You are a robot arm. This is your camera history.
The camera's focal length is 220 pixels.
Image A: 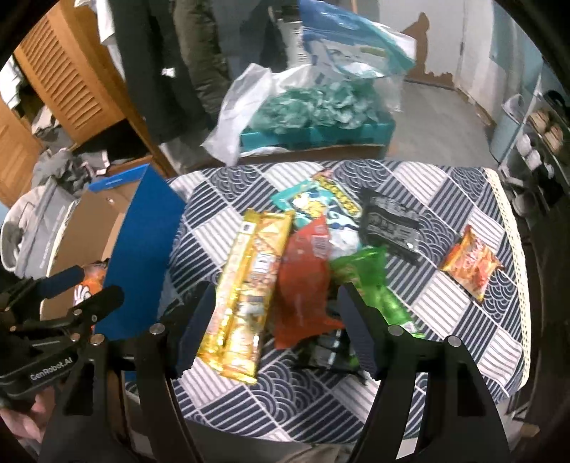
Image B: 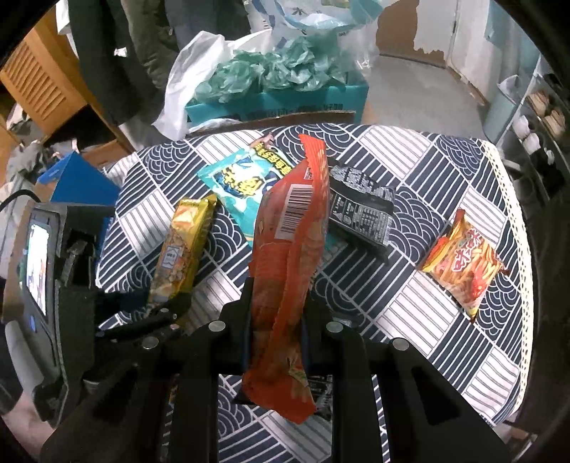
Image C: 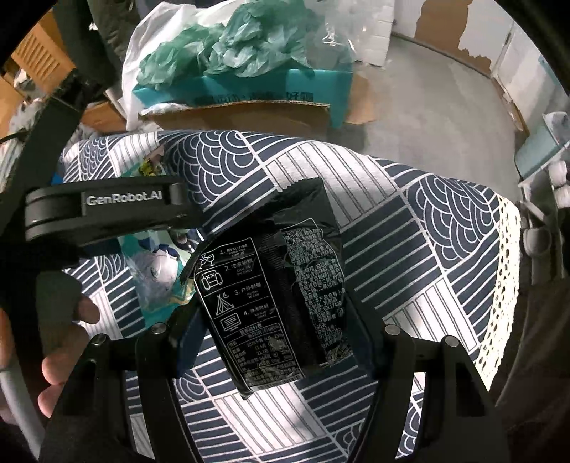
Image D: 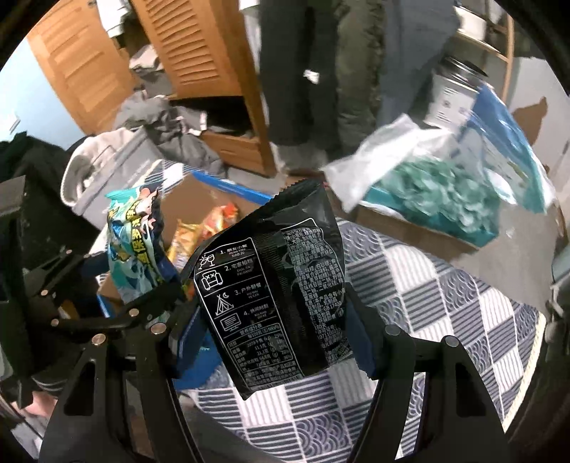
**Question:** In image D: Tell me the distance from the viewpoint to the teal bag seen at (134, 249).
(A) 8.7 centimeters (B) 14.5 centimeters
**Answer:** (B) 14.5 centimeters

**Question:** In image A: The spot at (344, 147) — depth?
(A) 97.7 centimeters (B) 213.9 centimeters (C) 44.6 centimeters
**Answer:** (C) 44.6 centimeters

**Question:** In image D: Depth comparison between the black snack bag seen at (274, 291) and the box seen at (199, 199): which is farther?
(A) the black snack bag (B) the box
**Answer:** (B) the box

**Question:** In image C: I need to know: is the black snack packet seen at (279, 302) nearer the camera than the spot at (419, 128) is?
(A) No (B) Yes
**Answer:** (B) Yes

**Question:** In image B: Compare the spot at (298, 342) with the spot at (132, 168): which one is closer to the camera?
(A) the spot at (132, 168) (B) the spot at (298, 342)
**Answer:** (B) the spot at (298, 342)

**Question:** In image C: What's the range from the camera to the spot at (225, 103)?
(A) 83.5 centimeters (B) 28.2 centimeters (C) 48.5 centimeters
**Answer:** (B) 28.2 centimeters

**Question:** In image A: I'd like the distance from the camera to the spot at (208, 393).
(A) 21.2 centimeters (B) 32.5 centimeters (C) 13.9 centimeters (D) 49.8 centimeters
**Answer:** (A) 21.2 centimeters

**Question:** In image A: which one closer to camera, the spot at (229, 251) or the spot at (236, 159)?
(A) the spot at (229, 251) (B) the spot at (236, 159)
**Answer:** (A) the spot at (229, 251)

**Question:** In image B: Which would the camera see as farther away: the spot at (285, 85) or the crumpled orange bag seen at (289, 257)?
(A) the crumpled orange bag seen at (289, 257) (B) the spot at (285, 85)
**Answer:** (B) the spot at (285, 85)

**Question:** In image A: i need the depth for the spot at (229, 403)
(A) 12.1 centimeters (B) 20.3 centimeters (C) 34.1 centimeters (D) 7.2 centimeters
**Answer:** (B) 20.3 centimeters

